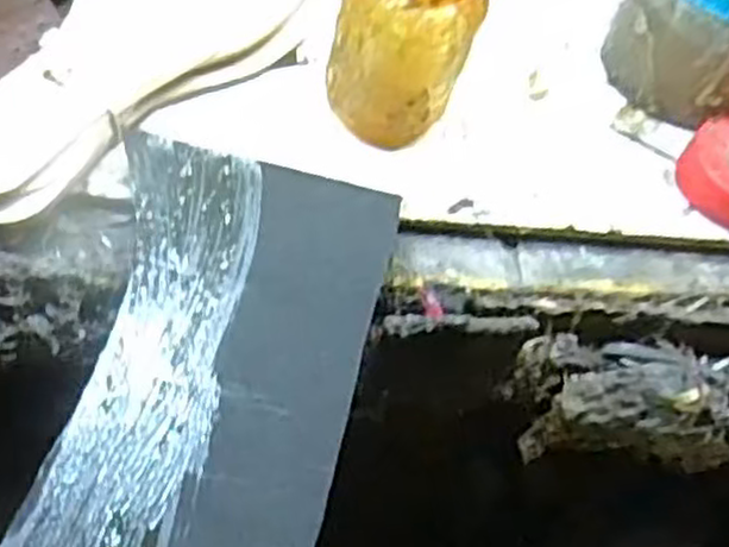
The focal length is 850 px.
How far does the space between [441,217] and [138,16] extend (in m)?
0.20

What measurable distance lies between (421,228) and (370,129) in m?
0.06

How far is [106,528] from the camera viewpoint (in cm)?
33.1

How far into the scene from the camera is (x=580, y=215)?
49.1cm

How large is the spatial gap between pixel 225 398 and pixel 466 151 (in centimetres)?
20.9

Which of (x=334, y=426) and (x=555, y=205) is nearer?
(x=334, y=426)

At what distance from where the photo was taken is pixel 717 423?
19.42 inches

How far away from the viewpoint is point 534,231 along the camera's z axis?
485mm

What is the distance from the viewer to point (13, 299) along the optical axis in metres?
0.42

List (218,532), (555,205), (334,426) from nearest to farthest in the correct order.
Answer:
(218,532)
(334,426)
(555,205)

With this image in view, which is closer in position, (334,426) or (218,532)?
(218,532)

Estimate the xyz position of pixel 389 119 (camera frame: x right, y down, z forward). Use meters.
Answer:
(0.010, -0.080, 0.469)

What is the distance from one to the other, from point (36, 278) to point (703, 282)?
34.4 centimetres

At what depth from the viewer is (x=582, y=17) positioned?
1.896ft

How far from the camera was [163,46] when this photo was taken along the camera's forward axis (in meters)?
0.46

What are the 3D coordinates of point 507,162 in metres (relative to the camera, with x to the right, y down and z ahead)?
(0.073, -0.060, 0.502)

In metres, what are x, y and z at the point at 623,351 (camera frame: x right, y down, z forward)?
(0.131, 0.042, 0.495)

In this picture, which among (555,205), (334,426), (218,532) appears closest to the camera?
(218,532)

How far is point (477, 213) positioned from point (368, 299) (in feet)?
0.29

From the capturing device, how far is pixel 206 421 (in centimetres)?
36.6

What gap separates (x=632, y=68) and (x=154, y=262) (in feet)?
0.96

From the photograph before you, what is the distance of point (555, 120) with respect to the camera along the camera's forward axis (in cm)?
52.5
